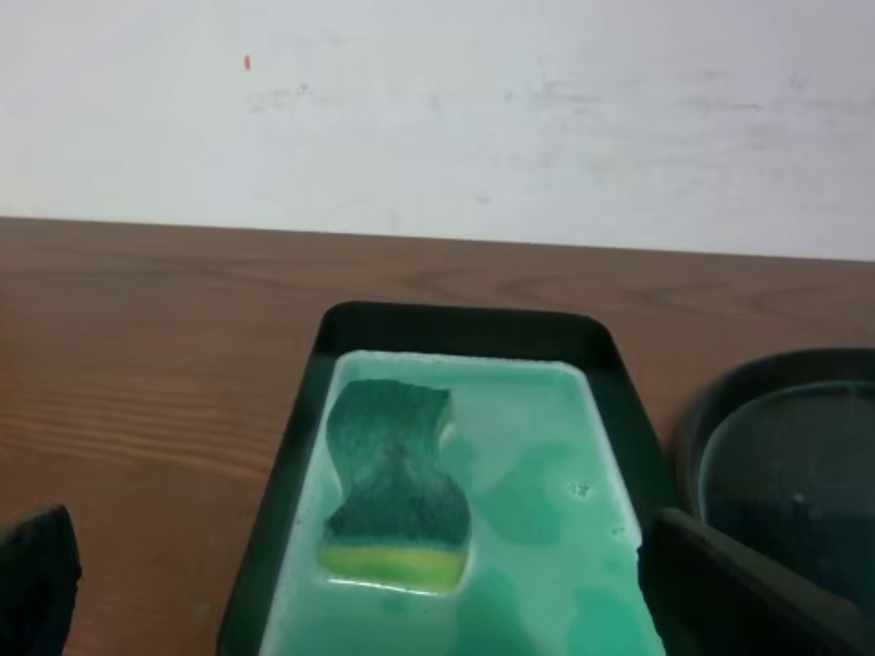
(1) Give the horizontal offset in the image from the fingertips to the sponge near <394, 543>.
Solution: Something like 1.5 cm to the right.
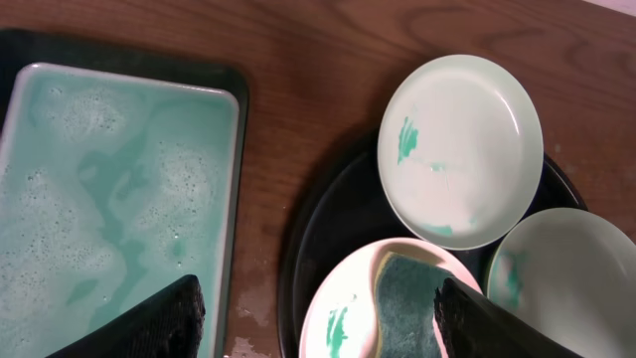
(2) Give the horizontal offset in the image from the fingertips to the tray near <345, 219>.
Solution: Something like 2.3 cm to the right.
